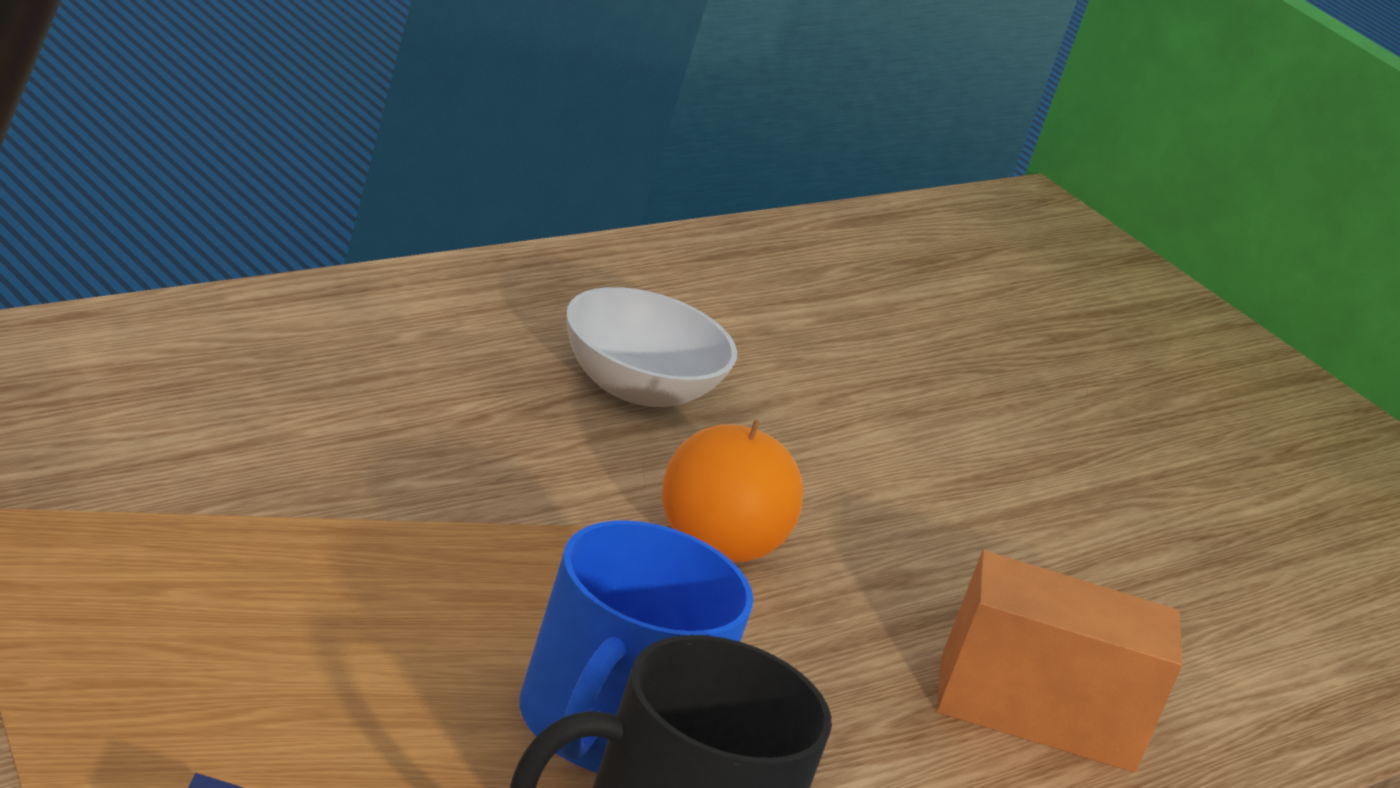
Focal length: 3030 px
(1) What's the distance to the bowl @ <648, 346> from the camera position? Give it in cm. Answer in JSON.
Solution: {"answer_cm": 163}
(2) How far does the block @ <1060, 661> lie from the point of view of this shot? Give it in cm. Answer in JSON.
Solution: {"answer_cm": 140}
(3) How far back from the lens is the mug @ <609, 641>? Give it in cm. Answer in JSON.
Solution: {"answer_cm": 126}
